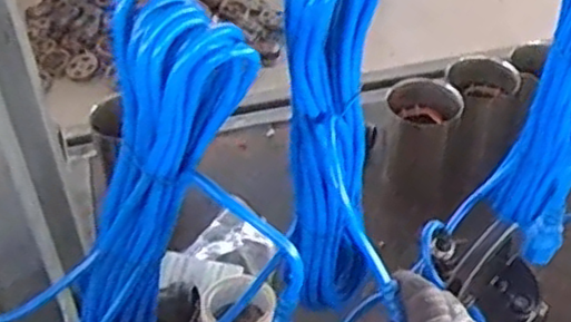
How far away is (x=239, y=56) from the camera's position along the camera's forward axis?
44.6 centimetres

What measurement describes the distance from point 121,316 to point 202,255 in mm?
502

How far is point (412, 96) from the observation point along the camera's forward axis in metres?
1.239

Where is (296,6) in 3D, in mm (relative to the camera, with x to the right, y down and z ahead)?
(7, -97, 466)

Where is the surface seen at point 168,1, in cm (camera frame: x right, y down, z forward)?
(-6.7, -9.3, 44.0)

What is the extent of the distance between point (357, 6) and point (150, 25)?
0.445 feet

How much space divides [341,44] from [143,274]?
0.797 feet

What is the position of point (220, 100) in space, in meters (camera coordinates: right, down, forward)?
(-0.040, -0.038, 0.477)

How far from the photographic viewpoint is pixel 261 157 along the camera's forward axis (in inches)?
52.67

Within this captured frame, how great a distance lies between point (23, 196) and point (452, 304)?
0.341 meters

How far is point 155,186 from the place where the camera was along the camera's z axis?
51.9 centimetres

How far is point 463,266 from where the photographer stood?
2.063 ft

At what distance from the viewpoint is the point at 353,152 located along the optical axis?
0.573 metres

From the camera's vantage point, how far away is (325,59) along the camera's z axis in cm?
50.4

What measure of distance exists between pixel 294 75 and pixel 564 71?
0.746ft

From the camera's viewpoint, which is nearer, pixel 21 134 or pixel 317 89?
pixel 317 89

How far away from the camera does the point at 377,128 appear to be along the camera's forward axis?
1.293m

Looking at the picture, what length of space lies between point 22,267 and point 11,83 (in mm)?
239

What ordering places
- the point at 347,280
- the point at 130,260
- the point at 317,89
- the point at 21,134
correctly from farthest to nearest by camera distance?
the point at 21,134 > the point at 347,280 > the point at 130,260 > the point at 317,89

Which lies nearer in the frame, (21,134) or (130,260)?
(130,260)

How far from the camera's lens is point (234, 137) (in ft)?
4.548

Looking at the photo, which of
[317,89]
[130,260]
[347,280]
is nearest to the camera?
[317,89]
